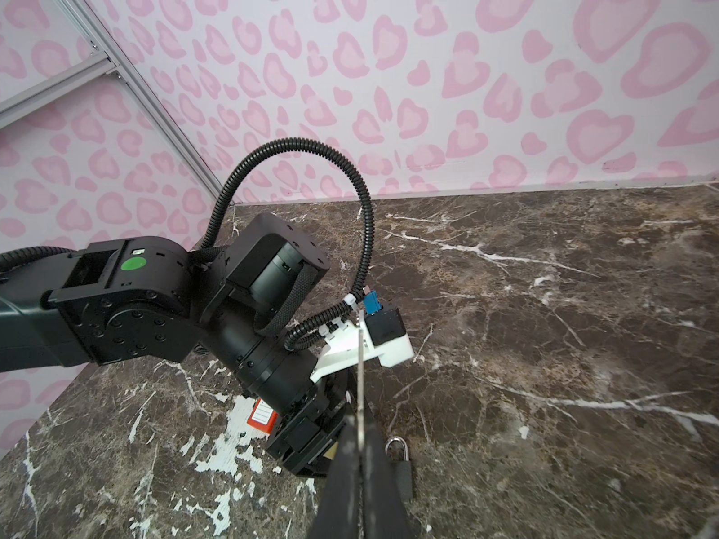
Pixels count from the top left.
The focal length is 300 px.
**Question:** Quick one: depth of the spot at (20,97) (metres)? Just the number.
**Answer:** 0.563

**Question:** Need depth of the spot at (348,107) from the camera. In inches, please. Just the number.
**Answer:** 21.8

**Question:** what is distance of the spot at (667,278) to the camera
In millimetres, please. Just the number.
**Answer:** 324

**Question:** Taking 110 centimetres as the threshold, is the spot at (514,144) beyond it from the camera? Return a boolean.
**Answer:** false

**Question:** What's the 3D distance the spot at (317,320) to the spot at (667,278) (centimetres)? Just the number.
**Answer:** 37.3

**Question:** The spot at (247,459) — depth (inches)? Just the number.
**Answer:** 14.6

